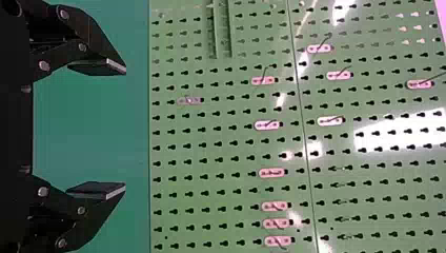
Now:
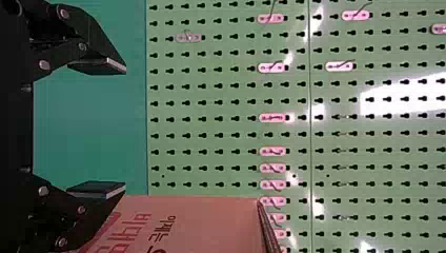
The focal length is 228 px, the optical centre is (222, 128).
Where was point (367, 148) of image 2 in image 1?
[367, 198]
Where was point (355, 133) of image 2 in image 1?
[352, 184]
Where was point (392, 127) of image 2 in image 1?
[388, 175]
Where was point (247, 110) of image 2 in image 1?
[247, 166]
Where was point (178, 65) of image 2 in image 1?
[179, 126]
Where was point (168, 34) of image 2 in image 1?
[170, 98]
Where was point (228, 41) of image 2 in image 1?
[225, 102]
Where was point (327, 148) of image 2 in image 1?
[328, 200]
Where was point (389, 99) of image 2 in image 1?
[380, 149]
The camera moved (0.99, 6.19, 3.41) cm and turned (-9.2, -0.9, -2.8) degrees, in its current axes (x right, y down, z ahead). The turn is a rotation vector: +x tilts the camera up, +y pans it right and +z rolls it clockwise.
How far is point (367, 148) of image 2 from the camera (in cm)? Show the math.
Same point in image 1: (367, 198)
Lens distortion: small
Corrected for the turn = (367, 198) rotated by (9.2, 0.9, 2.8) degrees = (364, 167)
Shift in y = 167 − 148 = 19 px
Pixels from centre = 167 − 128 = 39 px
Depth = (focal length × move down − pixels from centre × move ahead) / shift = (228 × 6.19 − 39 × 3.41) / 19 = (1411.32 − 132.99) / 19 = 1278.33 / 19 = 67.3 cm
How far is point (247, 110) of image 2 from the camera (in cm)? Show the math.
Same point in image 1: (247, 166)
Lens distortion: small
Corrected for the turn = (247, 166) rotated by (9.2, 0.9, 2.8) degrees = (249, 130)
Shift in y = 130 − 110 = 20 px
Pixels from centre = 130 − 128 = 2 px
Depth = (focal length × move down − pixels from centre × move ahead) / shift = (228 × 6.19 − 2 × 3.41) / 20 = (1411.32 − 6.82) / 20 = 1404.5 / 20 = 70.2 cm
